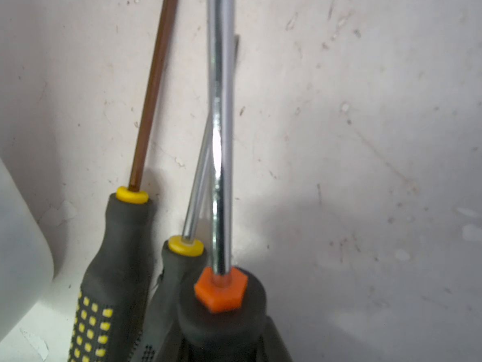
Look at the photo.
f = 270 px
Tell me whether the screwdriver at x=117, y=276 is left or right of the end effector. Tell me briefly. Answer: To line up with the screwdriver at x=117, y=276, the gripper must shift left.
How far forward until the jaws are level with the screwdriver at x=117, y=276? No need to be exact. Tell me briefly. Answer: Along the tool axis, the screwdriver at x=117, y=276 sits beyond the tool tip by 2 centimetres.
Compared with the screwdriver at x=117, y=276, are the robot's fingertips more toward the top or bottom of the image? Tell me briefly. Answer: The robot's fingertips are nearer the bottom of the image than the screwdriver at x=117, y=276.
